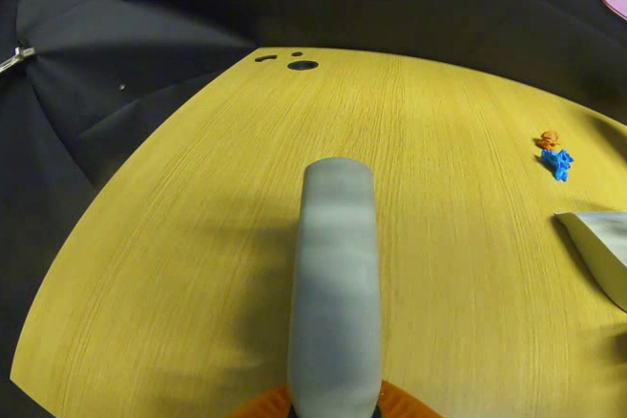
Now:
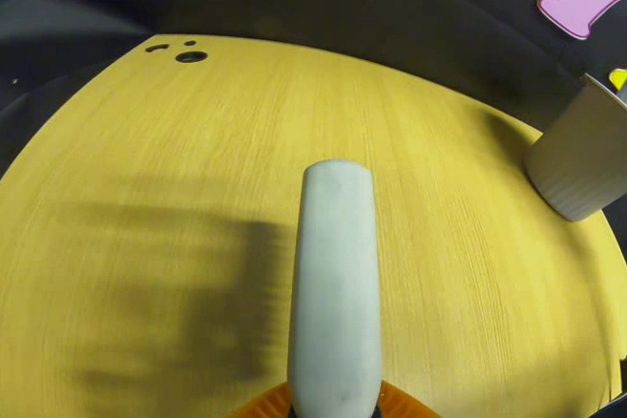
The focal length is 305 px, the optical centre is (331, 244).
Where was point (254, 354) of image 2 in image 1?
hidden
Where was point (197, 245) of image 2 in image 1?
hidden
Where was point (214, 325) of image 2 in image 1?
hidden
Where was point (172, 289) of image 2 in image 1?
hidden
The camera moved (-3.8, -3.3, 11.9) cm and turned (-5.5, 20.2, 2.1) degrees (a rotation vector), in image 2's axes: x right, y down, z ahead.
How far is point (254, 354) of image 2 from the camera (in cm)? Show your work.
Match in image 1: hidden, so can't triangulate
Depth by eye ≈ 20.4 cm
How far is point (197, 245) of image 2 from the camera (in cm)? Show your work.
Match in image 1: hidden, so can't triangulate
Depth by eye ≈ 23.5 cm
